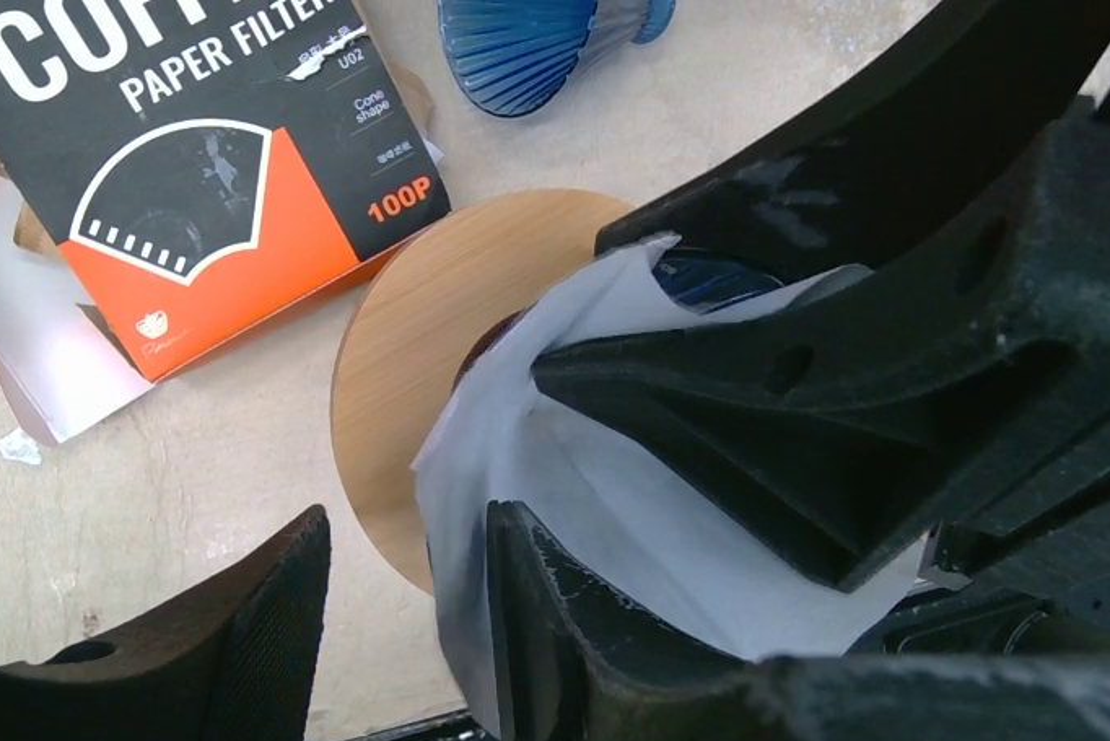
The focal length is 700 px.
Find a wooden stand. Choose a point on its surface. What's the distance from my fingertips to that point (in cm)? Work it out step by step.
Where the fingertips would meet: at (419, 512), depth ≈ 14.8 cm
Wooden stand: at (510, 245), depth ≈ 17.9 cm
Forward = object depth - fingertip depth = 17.9 - 14.8 = 3.1 cm
Right of the fingertips ≈ 2.2 cm
Down from the fingertips ≈ -6.3 cm
Total distance = sqrt(forward^2 + right^2 + down^2) = sqrt(3.1^2 + 2.2^2 + (-6.3)^2) = 7.4 cm
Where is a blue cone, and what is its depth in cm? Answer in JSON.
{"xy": [520, 44], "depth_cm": 29.4}
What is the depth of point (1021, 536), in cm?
10.3
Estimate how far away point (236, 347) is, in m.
0.303
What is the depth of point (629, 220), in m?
0.174
